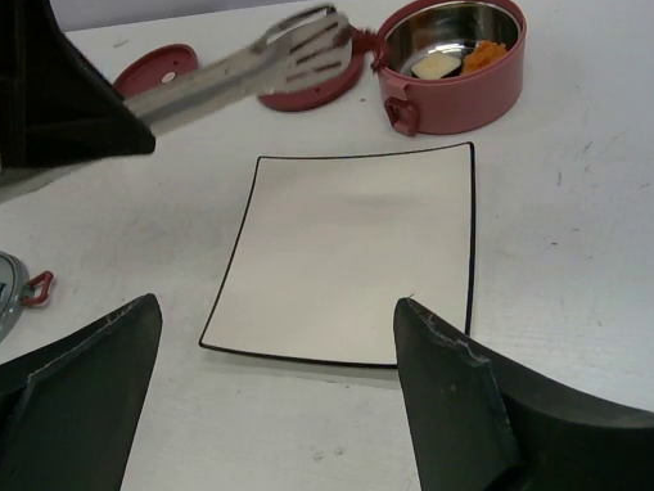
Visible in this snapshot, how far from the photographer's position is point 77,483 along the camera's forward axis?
91 millimetres

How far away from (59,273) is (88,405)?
19.95 inches

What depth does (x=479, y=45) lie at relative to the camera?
509 mm

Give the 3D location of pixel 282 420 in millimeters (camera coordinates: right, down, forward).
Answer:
(-35, 136, 386)

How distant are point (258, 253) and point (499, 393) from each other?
0.40 metres

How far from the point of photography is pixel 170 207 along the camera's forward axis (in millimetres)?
552

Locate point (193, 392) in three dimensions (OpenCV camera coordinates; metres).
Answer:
(-0.113, 0.125, 0.418)

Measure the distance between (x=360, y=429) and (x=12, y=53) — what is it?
0.32 meters

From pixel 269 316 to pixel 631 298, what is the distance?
276 mm

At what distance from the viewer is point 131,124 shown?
27.9cm

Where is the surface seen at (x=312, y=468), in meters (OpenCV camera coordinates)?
(-0.010, 0.161, 0.360)

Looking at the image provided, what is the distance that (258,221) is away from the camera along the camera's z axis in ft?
1.60

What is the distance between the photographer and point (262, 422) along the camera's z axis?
15.32 inches

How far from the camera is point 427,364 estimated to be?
115mm

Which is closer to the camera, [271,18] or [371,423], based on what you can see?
[371,423]

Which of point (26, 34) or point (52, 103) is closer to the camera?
point (26, 34)

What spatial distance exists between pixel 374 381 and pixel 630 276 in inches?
8.10

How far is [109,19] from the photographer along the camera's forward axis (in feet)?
2.78

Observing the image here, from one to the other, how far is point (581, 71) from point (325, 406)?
413mm

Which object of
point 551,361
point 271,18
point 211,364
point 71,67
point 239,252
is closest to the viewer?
point 71,67

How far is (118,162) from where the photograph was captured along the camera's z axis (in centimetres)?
62.3

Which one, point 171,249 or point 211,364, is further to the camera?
point 171,249

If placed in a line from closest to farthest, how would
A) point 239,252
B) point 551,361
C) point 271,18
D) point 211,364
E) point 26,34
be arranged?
point 26,34 → point 551,361 → point 211,364 → point 239,252 → point 271,18
